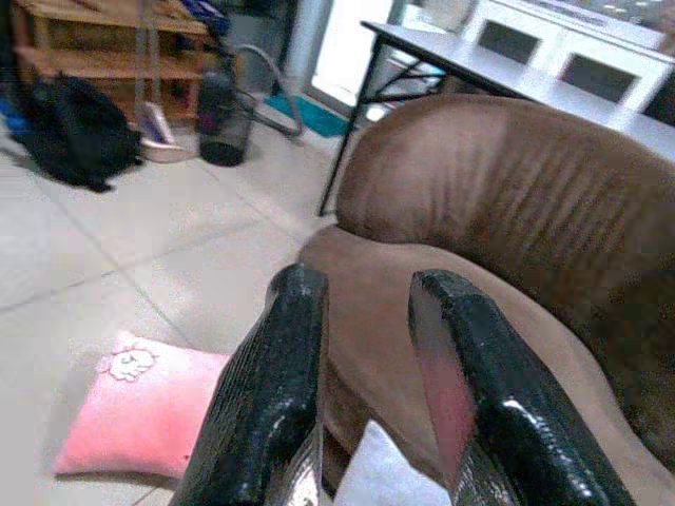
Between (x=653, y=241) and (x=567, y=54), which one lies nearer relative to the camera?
(x=653, y=241)

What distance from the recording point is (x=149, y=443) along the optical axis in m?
0.70

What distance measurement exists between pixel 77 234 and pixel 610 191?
1276 mm

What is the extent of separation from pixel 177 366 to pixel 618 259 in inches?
33.67

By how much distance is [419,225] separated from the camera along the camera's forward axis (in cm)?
92.3

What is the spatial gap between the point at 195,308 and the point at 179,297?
2.06 inches

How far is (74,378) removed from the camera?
840mm

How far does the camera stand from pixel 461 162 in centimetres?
89.3

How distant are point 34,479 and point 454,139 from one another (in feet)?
3.17

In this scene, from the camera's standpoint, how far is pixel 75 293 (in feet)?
3.26

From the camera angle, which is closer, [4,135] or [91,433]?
[91,433]

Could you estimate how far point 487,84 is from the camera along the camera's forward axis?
3.487 feet

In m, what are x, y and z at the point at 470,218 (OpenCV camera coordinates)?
(0.287, -0.065, 0.929)

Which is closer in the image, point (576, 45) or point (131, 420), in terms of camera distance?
point (131, 420)

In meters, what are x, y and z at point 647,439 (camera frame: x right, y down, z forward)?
(0.497, 0.307, 0.690)

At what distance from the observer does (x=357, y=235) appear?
0.90 metres

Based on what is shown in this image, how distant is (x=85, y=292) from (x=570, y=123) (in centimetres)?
115.1

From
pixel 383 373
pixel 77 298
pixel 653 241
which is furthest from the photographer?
pixel 77 298

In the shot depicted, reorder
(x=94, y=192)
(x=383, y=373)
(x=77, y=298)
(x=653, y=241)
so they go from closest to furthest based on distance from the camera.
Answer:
(x=383, y=373) < (x=653, y=241) < (x=77, y=298) < (x=94, y=192)

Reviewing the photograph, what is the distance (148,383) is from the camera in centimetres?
74.1

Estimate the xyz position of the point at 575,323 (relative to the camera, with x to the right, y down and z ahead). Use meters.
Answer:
(0.484, 0.152, 0.873)

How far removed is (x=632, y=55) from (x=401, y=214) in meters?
1.06

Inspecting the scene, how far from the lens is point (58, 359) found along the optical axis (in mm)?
862
